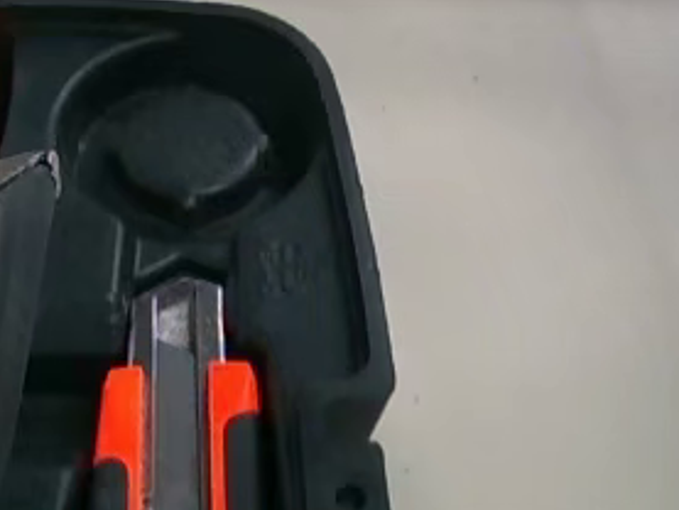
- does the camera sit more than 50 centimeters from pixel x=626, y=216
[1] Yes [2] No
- [2] No
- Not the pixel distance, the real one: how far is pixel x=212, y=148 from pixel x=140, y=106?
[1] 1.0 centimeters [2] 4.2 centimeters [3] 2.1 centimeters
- [3] 2.1 centimeters
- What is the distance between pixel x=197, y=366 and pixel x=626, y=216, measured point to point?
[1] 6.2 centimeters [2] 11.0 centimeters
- [2] 11.0 centimeters
